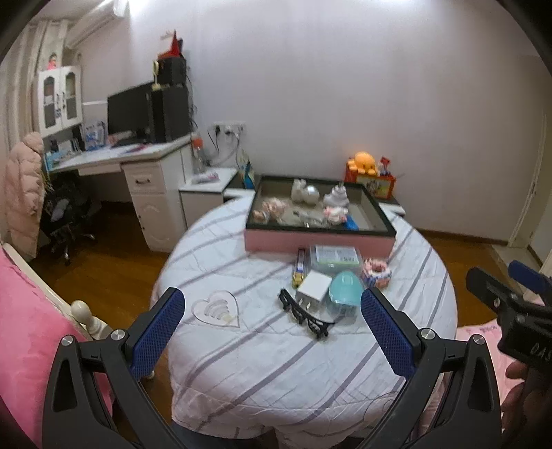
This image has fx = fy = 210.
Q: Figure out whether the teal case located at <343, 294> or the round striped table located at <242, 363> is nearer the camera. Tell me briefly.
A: Closer: the round striped table
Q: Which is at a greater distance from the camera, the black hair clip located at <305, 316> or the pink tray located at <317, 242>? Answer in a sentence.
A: The farther one is the pink tray.
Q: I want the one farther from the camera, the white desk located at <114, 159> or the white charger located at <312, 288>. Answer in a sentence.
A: The more distant is the white desk.
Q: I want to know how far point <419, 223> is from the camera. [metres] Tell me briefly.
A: Estimated at 1.596 meters.
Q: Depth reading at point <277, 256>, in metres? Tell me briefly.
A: 0.369 meters, roughly.
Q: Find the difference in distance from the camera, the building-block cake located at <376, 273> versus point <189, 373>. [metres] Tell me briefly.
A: 0.105 meters farther.
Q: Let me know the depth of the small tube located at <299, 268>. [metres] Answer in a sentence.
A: I'd say 0.326 meters.
